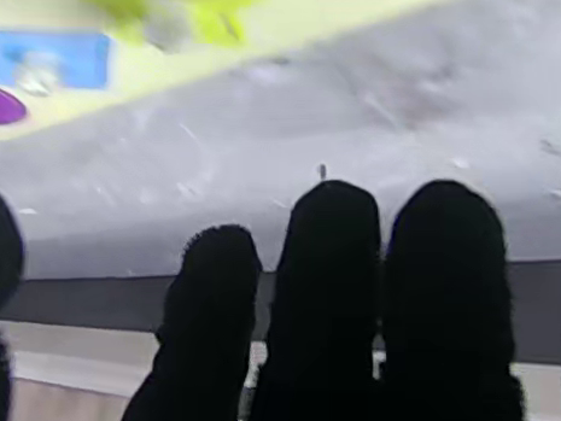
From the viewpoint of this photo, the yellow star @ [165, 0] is 16.2 cm away.
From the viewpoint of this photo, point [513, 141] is 25.6 cm away.
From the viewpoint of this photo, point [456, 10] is 17.3 cm away.
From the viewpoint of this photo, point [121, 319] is 60.9 cm away.
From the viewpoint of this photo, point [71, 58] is 19.2 cm away.
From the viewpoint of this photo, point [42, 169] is 30.9 cm away.
